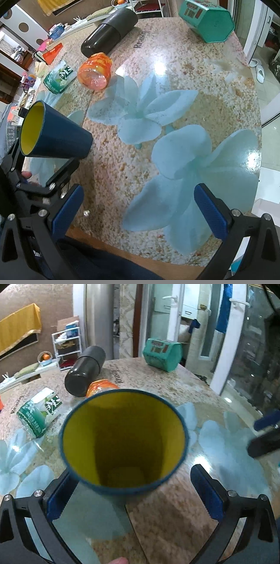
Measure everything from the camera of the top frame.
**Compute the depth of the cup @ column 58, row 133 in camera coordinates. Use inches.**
5.6 in.

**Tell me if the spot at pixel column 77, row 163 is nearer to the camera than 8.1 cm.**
No.

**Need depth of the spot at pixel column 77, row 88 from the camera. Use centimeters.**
27.9 cm.

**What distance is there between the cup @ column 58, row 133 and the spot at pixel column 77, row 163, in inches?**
1.7 in.

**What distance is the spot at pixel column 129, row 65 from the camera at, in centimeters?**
24.9 cm.

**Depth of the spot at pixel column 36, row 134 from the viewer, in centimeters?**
16.0 cm.

